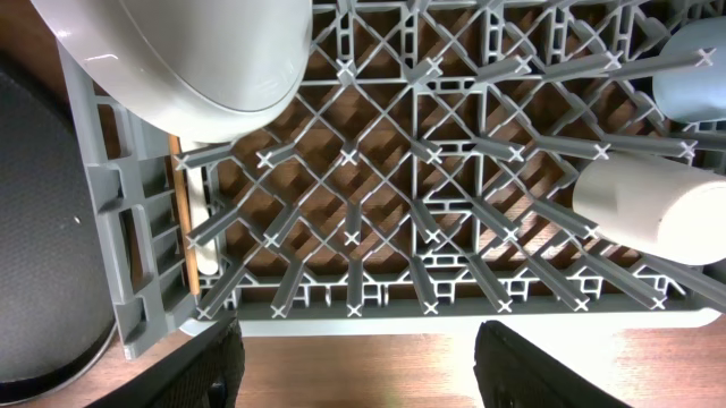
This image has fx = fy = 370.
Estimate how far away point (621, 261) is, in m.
0.34
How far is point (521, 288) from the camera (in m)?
0.34
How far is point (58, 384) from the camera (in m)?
0.36
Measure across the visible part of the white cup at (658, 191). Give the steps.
Real size ≈ 6.7 cm
Endpoints: (641, 252), (668, 158)
Size in pixels = √((668 − 641)² + (252 − 158)²) = 98 px
